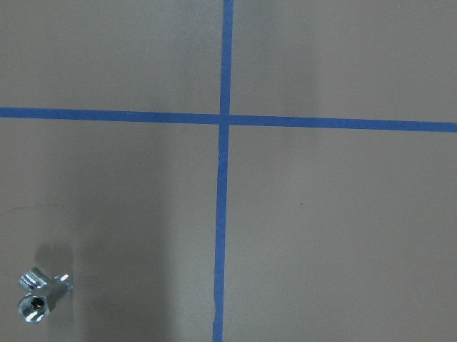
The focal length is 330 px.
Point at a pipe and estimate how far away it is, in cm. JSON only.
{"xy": [40, 293], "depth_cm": 27.8}
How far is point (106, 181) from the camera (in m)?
0.33
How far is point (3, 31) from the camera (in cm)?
32.0
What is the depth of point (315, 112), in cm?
33.5
